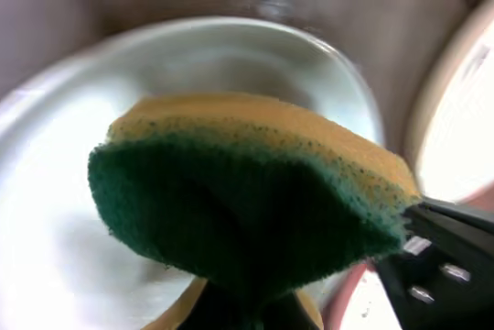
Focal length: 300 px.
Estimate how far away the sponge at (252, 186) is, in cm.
7.1
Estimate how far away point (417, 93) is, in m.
0.18
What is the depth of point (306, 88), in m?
0.13
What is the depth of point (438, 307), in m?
0.14
